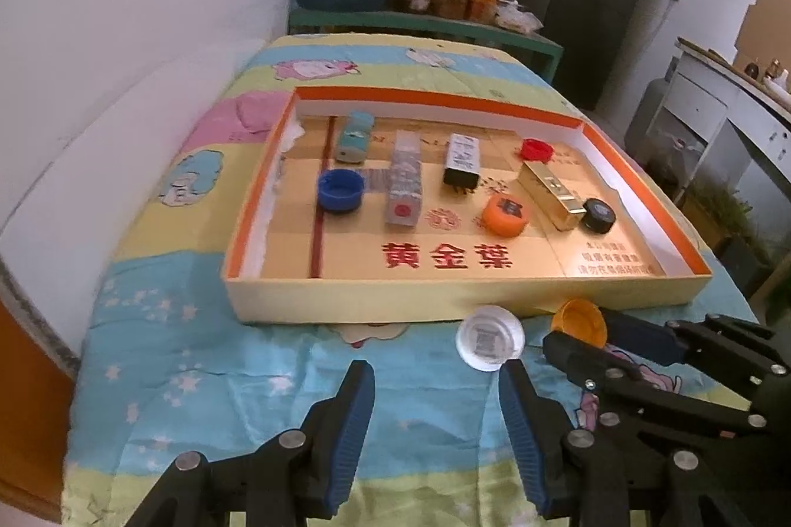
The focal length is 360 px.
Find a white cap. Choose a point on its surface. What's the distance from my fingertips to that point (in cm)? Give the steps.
Where the fingertips would meet: pixel (437, 370), depth ≈ 13.1 cm
White cap: pixel (490, 338), depth ≈ 16.9 cm
Forward = object depth - fingertip depth = 16.9 - 13.1 = 3.8 cm
Right of the fingertips ≈ 2.5 cm
Down from the fingertips ≈ -0.5 cm
Distance = √(forward² + right² + down²) = √(3.8² + 2.5² + (-0.5)²) = 4.6 cm
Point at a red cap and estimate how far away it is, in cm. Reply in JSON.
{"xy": [533, 149], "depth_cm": 30.6}
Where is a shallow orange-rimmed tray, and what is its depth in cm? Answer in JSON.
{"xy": [297, 264], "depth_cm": 18.5}
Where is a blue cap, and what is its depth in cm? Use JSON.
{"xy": [340, 186], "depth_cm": 21.6}
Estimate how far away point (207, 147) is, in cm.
24.7
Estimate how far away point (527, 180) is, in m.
0.27
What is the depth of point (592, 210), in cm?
25.6
